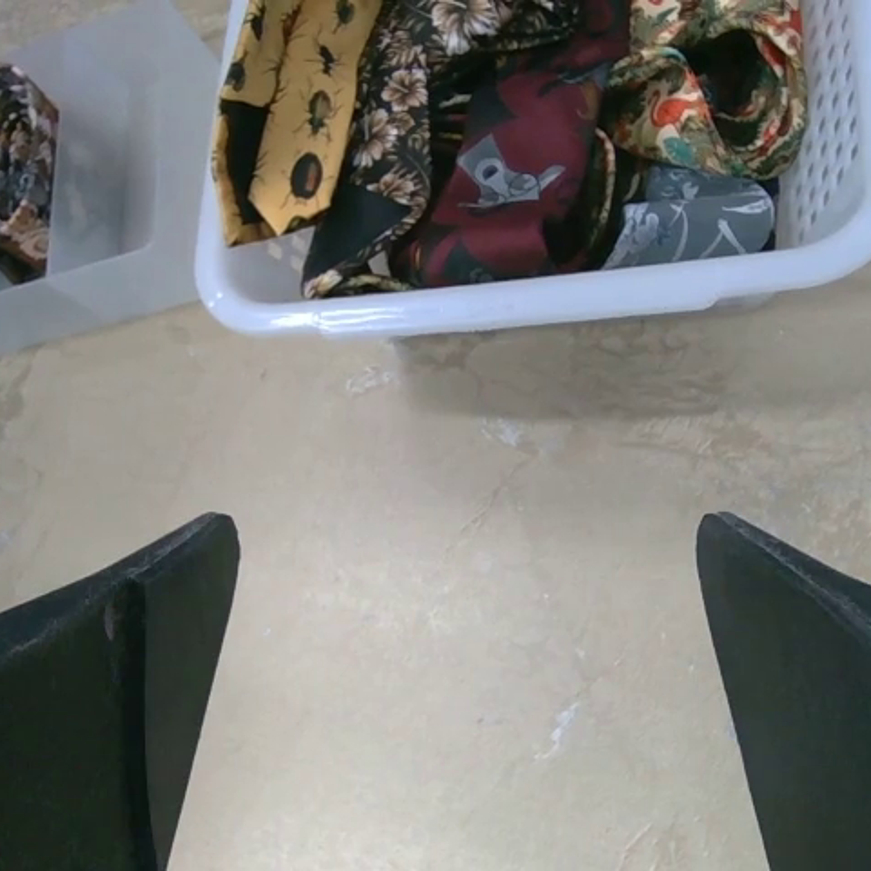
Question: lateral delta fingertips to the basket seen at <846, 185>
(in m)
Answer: 0.128 metres right

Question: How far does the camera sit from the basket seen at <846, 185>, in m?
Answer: 0.264 metres

